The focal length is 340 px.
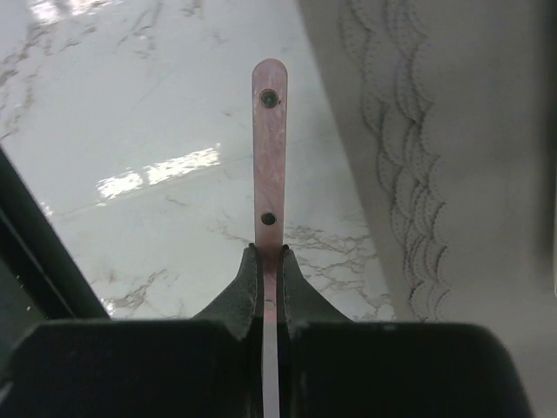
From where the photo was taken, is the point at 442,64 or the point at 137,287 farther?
the point at 137,287

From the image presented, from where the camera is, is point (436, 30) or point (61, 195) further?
point (61, 195)

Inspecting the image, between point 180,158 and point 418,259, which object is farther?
point 418,259

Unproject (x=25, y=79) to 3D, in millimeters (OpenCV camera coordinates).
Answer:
(-130, -67, 174)

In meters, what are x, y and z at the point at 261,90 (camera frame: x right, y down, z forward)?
(-0.005, -0.039, 0.110)

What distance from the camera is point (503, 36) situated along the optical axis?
0.556ft

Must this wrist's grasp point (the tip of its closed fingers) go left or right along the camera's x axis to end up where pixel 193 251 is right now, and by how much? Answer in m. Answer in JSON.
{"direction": "left", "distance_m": 0.052}

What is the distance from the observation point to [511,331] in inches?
10.00

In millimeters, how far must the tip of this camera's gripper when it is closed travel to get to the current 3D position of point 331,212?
77

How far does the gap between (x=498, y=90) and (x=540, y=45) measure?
0.026m

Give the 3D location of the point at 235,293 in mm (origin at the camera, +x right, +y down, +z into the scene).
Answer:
(-11, 23, 94)

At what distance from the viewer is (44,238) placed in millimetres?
214

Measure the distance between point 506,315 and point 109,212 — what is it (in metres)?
0.284

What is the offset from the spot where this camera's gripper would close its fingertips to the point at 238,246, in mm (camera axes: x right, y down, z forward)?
(-23, 3, 72)

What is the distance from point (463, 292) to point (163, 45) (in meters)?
0.243

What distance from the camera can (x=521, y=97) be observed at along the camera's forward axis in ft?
0.599

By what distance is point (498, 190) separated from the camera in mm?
204

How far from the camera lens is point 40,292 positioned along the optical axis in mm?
230

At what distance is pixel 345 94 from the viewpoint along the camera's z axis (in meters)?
0.178

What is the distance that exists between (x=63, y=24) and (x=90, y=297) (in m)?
0.168

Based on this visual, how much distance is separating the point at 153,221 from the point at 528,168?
8.98 inches

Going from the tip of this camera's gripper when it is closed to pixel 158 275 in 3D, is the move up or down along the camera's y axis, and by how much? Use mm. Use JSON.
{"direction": "down", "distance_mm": 23}

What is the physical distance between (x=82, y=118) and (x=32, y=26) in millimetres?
46

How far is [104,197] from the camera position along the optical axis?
0.664 feet

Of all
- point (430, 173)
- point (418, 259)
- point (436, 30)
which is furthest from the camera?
point (418, 259)

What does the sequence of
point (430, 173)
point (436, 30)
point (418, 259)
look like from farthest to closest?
point (418, 259)
point (430, 173)
point (436, 30)

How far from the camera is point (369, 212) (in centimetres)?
21.2
